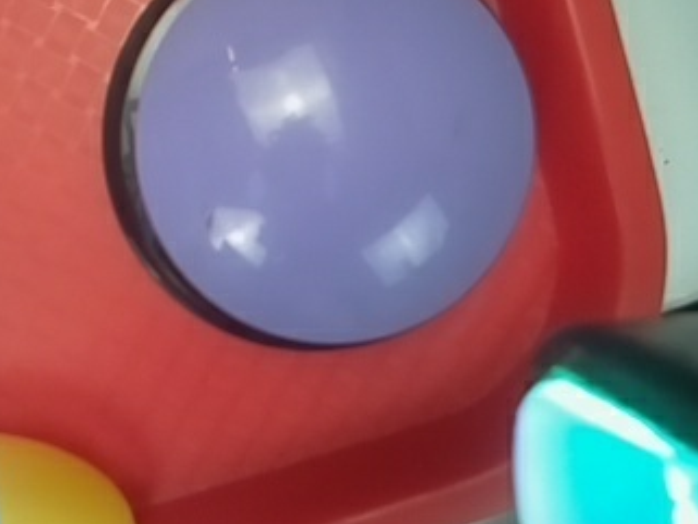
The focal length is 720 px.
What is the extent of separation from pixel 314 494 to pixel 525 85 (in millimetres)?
98

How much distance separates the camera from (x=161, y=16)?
0.12m

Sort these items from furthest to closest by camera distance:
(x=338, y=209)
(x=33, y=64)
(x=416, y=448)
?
(x=416, y=448), (x=33, y=64), (x=338, y=209)

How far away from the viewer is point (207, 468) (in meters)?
0.17

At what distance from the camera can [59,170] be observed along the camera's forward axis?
0.485 ft

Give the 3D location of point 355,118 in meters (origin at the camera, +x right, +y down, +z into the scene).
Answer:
(0.001, -0.024, 0.118)

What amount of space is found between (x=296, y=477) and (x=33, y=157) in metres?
0.09

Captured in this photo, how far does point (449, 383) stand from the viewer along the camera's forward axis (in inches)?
6.85

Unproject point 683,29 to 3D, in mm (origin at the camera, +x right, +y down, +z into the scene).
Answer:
(80, -55, 172)

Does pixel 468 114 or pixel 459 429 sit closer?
pixel 468 114

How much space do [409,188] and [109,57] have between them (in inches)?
2.84

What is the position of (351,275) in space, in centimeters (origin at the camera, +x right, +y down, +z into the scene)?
(0.0, 0.2, 12.5)

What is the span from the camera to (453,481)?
0.16 meters

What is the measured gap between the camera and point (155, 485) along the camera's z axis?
16.5cm

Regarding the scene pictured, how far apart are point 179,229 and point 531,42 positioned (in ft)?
0.29

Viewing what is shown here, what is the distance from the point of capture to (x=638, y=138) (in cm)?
15.2

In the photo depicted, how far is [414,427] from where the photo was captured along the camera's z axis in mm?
174

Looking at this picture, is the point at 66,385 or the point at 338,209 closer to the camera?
the point at 338,209

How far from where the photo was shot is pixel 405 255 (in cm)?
12.6

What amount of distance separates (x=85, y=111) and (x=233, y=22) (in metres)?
0.05

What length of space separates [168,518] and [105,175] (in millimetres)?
79

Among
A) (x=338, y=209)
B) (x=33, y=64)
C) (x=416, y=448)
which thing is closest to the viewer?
(x=338, y=209)

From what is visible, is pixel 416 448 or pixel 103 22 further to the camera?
pixel 416 448
